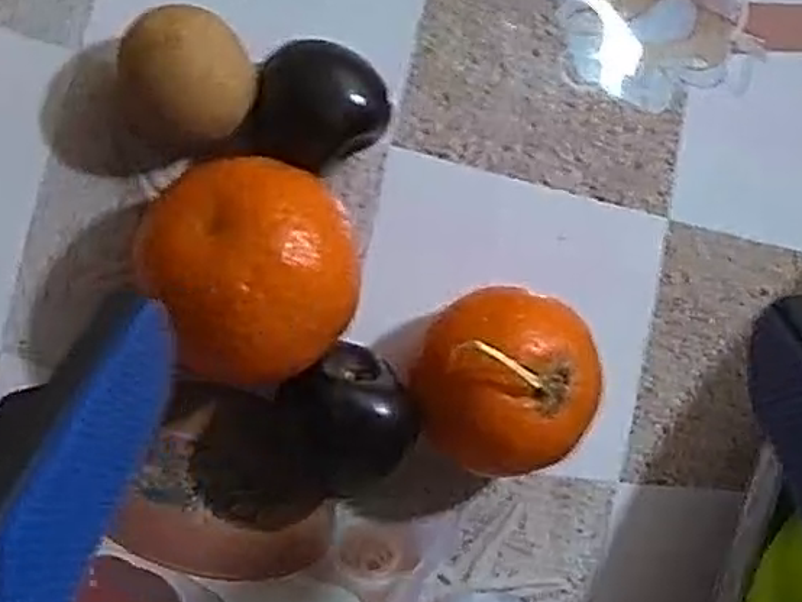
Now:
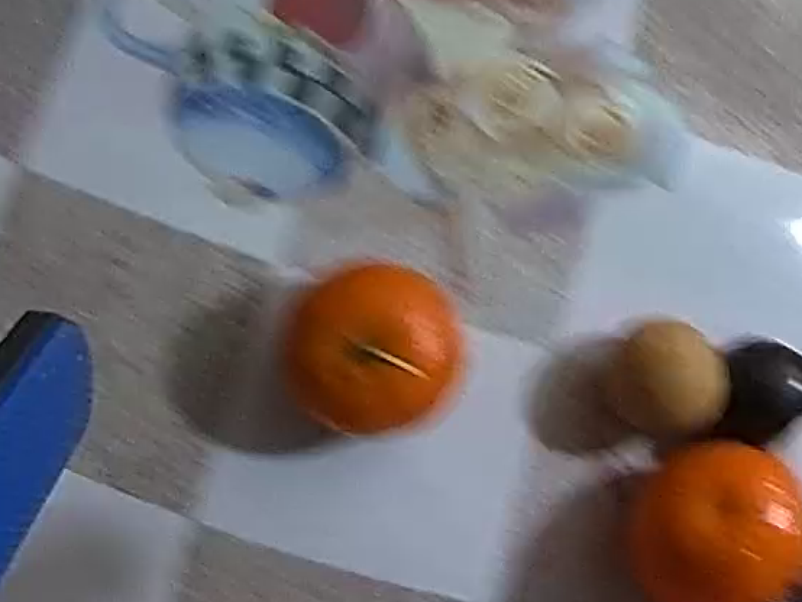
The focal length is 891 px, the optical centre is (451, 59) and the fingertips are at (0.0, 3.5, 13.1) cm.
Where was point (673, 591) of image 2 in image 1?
[179, 339]
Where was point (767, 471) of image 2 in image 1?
[295, 191]
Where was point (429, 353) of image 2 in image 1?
out of view
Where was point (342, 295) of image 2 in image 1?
out of view
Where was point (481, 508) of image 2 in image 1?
out of view
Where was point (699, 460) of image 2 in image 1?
[209, 174]
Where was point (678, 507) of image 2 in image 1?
[169, 227]
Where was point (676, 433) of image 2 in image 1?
[192, 142]
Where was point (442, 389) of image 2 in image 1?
out of view
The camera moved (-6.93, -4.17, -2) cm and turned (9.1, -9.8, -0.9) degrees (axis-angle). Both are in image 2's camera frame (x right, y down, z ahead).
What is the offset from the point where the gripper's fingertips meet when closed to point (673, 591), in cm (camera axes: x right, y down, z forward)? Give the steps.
Match in image 1: (179, 339)
Lens distortion: too large to triangulate
Depth ≈ 15.6 cm
Right of the camera ≈ 4.6 cm
Down from the camera ≈ 11.0 cm
From the fingertips = (right, down, depth) - fingertips = (4.6, 11.0, 15.6) - (0.0, 3.5, 13.1) = (4.6, 7.5, 2.5) cm
Between the fingers? no
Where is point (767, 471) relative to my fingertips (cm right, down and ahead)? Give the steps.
Match in image 1: (295, 191)
Lens distortion: too large to triangulate
Depth ≈ 16.2 cm
Right of the camera ≈ 6.5 cm
Down from the camera ≈ 8.5 cm
From the fingertips = (right, down, depth) - fingertips = (6.5, 8.5, 16.2) - (0.0, 3.5, 13.1) = (6.5, 5.0, 3.1) cm
Between the fingers? no
